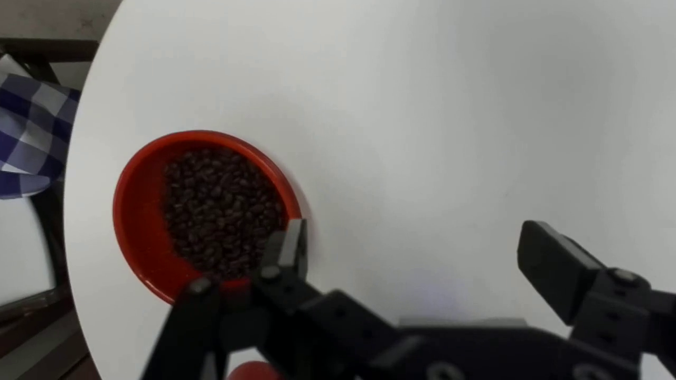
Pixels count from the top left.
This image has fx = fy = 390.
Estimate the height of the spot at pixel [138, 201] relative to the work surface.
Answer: It's 34 mm up.
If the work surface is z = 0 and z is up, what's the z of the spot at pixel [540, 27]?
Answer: It's 0 mm up.
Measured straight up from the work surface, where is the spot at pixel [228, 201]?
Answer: It's 19 mm up.
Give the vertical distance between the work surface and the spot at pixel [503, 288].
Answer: Its height is 0 mm.
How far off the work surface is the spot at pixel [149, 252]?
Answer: Its height is 38 mm.
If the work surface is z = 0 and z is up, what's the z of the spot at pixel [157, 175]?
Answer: Its height is 20 mm.
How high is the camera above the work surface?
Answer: It's 337 mm up.
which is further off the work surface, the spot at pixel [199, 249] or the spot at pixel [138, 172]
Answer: The spot at pixel [138, 172] is higher.
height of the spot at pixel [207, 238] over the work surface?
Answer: It's 18 mm up.
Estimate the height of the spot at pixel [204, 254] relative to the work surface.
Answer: It's 21 mm up.
